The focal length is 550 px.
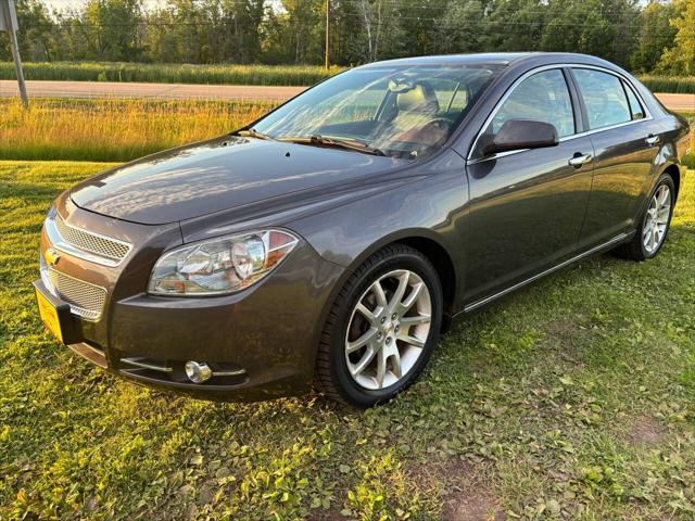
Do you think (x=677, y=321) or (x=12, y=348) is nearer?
(x=12, y=348)

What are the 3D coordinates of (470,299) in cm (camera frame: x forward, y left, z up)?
(290, -65, -20)

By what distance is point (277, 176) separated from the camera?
8.17 ft

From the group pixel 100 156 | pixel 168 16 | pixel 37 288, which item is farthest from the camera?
pixel 168 16

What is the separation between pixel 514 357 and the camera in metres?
3.01

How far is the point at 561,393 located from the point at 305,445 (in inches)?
51.8

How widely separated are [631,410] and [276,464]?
1.69 meters

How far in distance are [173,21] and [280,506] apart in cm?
6920

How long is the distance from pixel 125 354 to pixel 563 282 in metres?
3.12

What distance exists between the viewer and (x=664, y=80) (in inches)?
1497

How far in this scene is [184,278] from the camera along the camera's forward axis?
202cm

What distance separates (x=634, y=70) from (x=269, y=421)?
211 feet

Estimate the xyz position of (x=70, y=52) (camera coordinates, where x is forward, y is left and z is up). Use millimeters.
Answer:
(57875, 29443, 22068)

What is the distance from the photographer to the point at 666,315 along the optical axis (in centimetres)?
358

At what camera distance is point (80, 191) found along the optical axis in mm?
2592

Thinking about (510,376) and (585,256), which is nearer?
(510,376)

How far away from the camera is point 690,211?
5.96m

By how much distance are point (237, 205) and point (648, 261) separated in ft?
12.3

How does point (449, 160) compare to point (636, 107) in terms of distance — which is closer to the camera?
point (449, 160)

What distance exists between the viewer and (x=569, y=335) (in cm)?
329

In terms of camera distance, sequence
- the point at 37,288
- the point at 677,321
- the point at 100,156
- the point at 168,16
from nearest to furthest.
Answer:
1. the point at 37,288
2. the point at 677,321
3. the point at 100,156
4. the point at 168,16

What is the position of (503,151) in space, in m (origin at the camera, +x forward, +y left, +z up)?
(2.84, -0.81, 0.57)

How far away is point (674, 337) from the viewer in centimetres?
328
